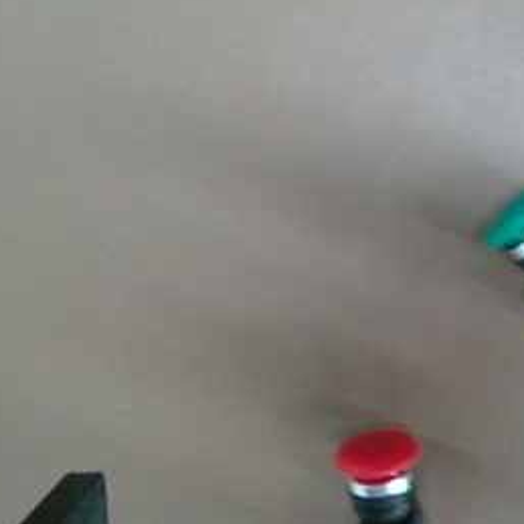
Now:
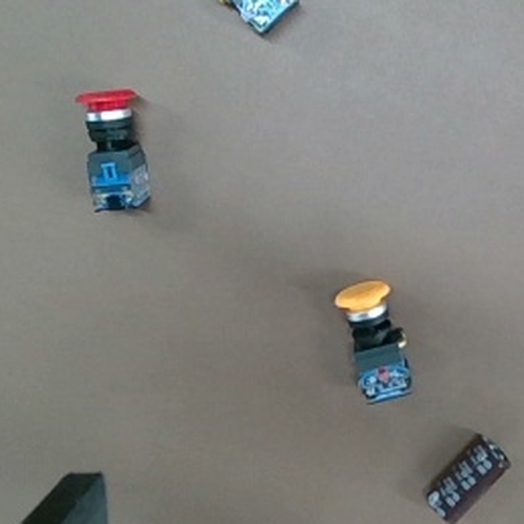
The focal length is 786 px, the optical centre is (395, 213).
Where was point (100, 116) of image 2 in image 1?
[370, 491]
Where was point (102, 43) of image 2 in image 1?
[364, 358]
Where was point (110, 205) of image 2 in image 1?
out of view
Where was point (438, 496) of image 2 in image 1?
out of view
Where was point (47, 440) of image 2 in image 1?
out of view
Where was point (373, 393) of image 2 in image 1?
out of view
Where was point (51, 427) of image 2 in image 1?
out of view
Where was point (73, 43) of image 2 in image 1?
[325, 358]
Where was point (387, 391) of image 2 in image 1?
out of view
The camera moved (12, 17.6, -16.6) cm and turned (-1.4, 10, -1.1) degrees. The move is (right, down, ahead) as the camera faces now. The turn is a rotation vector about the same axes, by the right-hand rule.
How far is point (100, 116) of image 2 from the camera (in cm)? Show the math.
Same point in image 1: (370, 491)
Lens distortion: small
Corrected for the turn = (370, 491) rotated by (1.4, -10, 1.1) degrees = (226, 473)
Parallax in y = 473 - 116 = 357 px
Pixels from centre = 473 - 213 = 260 px
Depth = (focal length · move down - pixels from centre · move ahead) / parallax = (786 · 17.6 - 260 · (-16.6)) / 357 = (13833.6 - (-4316)) / 357 = 18149.6 / 357 = 50.8 cm
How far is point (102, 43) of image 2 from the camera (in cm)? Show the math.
Same point in image 1: (364, 358)
Lens distortion: small
Corrected for the turn = (364, 358) rotated by (1.4, -10, 1.1) degrees = (222, 339)
Parallax in y = 339 - 43 = 296 px
Pixels from centre = 339 - 213 = 126 px
Depth = (focal length · move down - pixels from centre · move ahead) / parallax = (786 · 17.6 - 126 · (-16.6)) / 296 = (13833.6 - (-2091.6)) / 296 = 15925.2 / 296 = 53.8 cm
